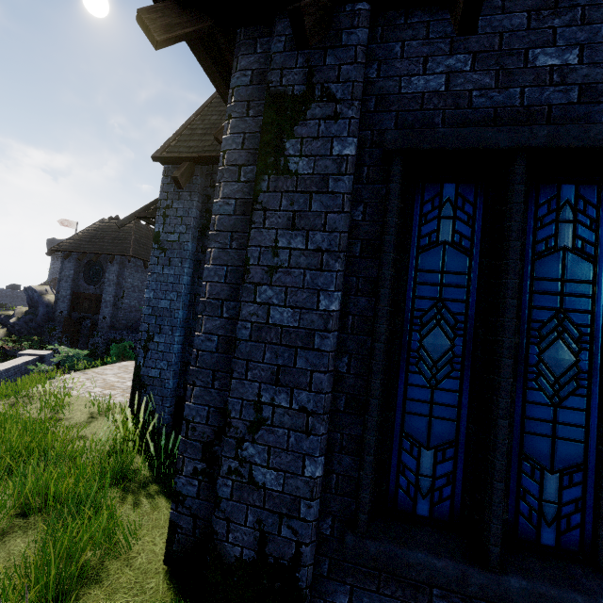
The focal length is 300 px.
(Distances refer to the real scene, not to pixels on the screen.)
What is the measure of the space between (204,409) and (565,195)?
4.04 m

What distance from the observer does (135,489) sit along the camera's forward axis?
4.45 m

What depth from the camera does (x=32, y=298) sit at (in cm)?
2275

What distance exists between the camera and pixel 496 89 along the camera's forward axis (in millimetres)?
2842

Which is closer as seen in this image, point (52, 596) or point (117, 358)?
point (52, 596)

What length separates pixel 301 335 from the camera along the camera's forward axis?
2.82 metres

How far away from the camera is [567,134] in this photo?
2.55 m

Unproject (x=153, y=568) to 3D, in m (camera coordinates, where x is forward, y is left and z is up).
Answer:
(3.12, 1.53, -2.76)

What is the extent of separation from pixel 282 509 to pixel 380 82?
13.9 ft

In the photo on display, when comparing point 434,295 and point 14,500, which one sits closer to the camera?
point 434,295

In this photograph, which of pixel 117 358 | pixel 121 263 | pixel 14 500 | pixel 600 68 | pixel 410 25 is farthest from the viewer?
pixel 121 263

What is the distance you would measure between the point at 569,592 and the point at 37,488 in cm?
547

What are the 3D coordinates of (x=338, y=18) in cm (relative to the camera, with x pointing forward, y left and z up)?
(301, -37, 283)

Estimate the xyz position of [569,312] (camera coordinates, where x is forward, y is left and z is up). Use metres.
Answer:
(2.66, -2.37, -0.10)

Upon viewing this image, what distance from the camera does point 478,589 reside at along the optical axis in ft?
7.89

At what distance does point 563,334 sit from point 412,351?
1.28 m

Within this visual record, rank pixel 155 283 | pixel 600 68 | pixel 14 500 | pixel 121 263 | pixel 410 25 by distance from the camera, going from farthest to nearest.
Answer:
1. pixel 121 263
2. pixel 155 283
3. pixel 14 500
4. pixel 410 25
5. pixel 600 68

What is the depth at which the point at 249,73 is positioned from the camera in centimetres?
340

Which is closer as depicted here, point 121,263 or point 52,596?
point 52,596

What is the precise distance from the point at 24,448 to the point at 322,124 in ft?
21.7

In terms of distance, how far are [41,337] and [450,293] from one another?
25948 millimetres

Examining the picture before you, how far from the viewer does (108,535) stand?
127 inches

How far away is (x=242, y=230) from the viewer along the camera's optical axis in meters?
3.25
